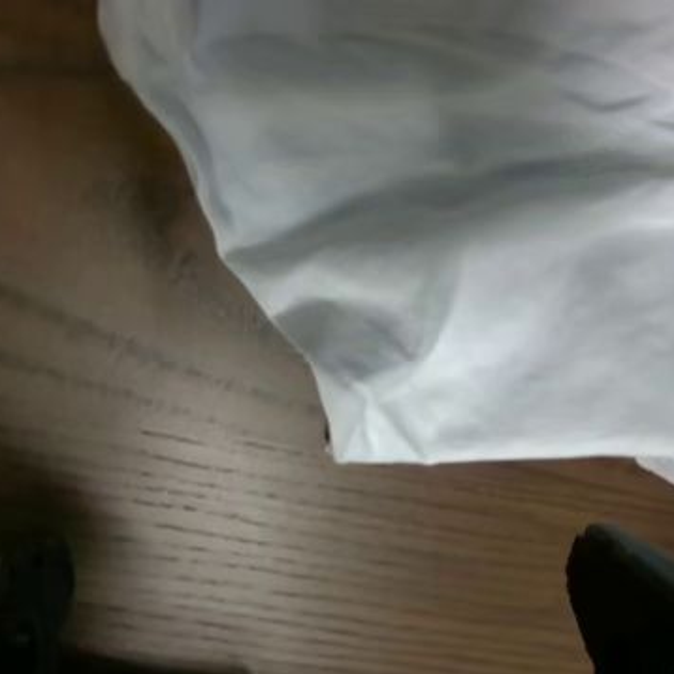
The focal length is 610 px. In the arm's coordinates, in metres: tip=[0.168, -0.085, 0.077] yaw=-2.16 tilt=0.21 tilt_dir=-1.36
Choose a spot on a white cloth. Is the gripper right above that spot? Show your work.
White cloth: at (563, 200)
Going straight down, the gripper lands at: (275, 361)
Error right in the picture ≈ 0.081 m
Error up in the picture ≈ 0.047 m
Picture right, in the arm's axes = (cos(yaw), sin(yaw)) = (cos(-2.16), sin(-2.16)) = (-0.556, -0.831)
Picture up, in the arm's axes = (-sin(yaw), cos(yaw)) = (0.831, -0.556)
Move = error right * picture right + error up * picture up = 0.081 * (-0.556, -0.831) + 0.047 * (0.831, -0.556) = (-0.006, -0.093) m
Target = tip + move = (0.168, -0.085) + (-0.006, -0.093) = (0.162, -0.178) m
Length of the move = sqrt((-0.006)^2 + (-0.093)^2) = 0.093 m
Lined up (within 0.02 m)? 0.093 >= 0.02, so no
